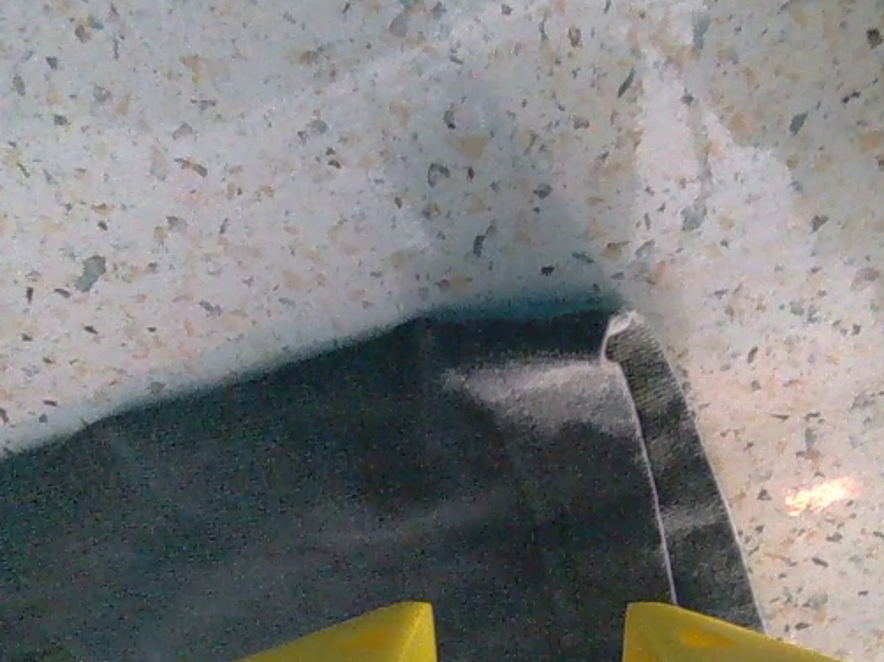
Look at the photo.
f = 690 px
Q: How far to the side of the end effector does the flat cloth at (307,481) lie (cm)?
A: left 3.8
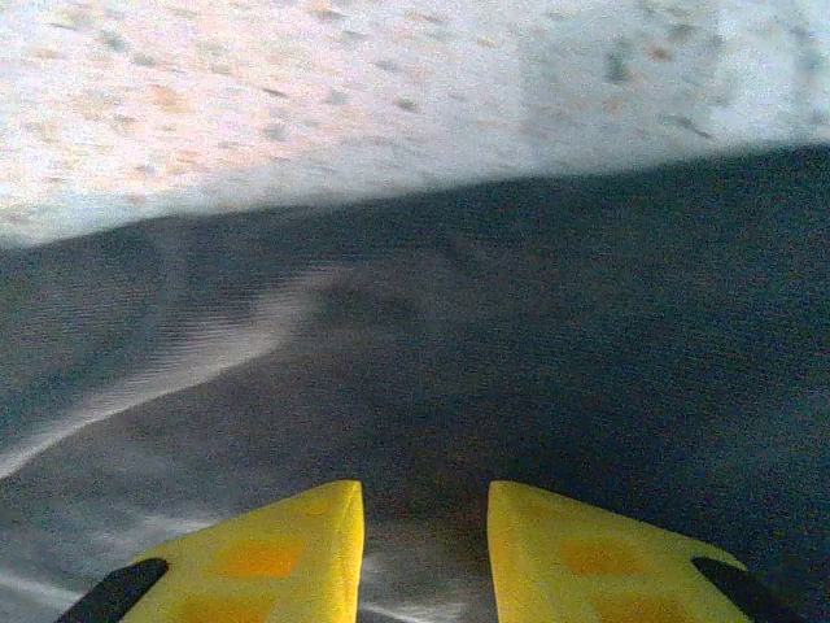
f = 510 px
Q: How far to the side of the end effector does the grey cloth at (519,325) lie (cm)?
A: right 1.7
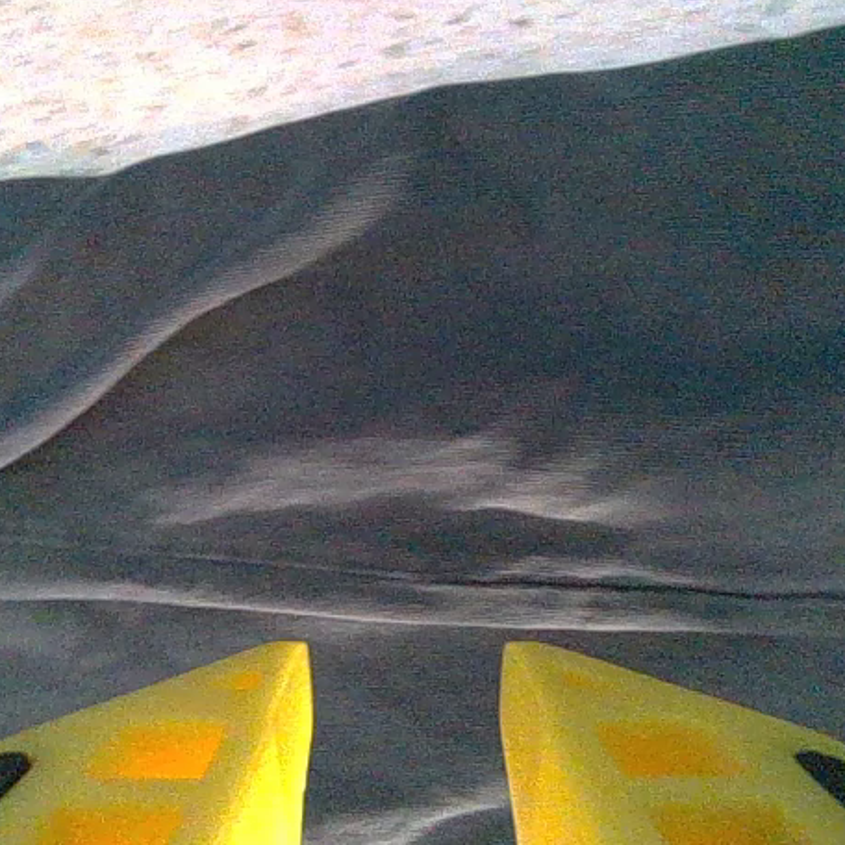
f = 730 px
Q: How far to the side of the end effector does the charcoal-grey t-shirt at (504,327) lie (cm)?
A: right 2.4
